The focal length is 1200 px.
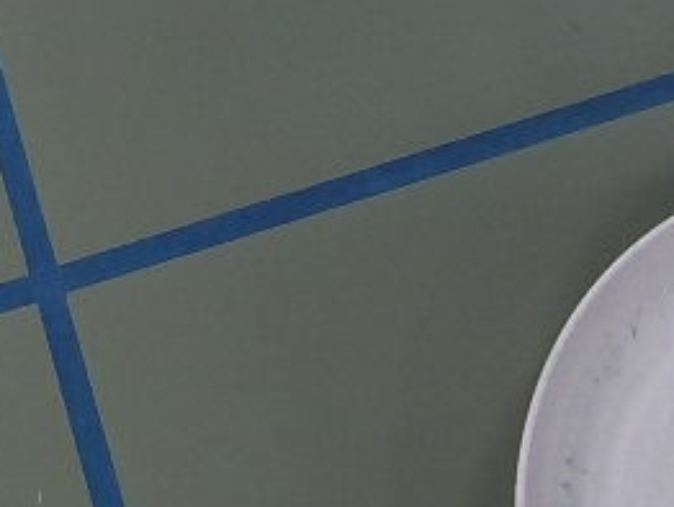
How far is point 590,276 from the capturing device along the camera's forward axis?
42.1 centimetres

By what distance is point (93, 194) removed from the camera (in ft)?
1.350

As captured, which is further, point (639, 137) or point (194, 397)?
point (639, 137)

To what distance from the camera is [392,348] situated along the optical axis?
41.0 cm

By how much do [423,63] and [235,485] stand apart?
0.528 feet

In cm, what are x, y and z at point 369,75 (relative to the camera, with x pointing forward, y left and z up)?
(42.6, -1.1, 6.3)

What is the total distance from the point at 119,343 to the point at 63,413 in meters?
0.029

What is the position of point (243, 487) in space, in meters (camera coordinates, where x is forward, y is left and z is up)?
(0.398, 0.031, -0.077)

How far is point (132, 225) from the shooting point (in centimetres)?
41.1

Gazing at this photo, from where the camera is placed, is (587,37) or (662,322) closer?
(662,322)

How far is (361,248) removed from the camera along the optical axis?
41.5 centimetres

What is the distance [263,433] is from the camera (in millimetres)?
402

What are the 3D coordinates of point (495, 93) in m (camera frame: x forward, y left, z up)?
(0.428, -0.056, 0.057)

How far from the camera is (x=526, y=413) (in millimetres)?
411

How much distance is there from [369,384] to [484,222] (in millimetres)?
69

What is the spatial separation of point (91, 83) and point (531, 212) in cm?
16.1

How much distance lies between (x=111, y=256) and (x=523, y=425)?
15.0 centimetres

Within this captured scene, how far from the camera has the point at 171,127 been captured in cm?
41.8

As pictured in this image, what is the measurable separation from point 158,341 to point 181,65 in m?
0.098

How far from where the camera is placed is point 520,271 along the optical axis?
0.419 m
